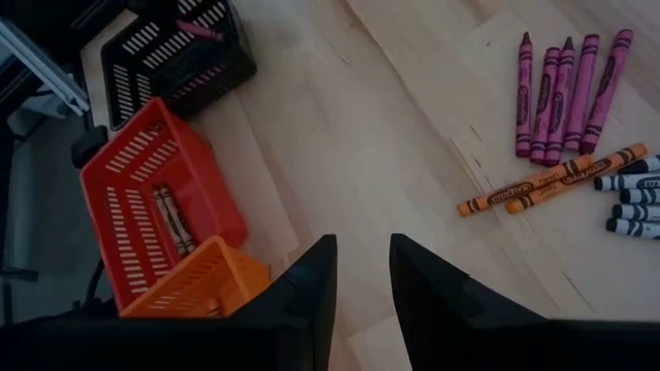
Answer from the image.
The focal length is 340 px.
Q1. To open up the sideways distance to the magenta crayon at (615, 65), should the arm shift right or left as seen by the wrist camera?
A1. left

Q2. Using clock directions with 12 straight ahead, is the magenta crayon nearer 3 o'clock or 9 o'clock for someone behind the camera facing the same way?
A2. 3 o'clock

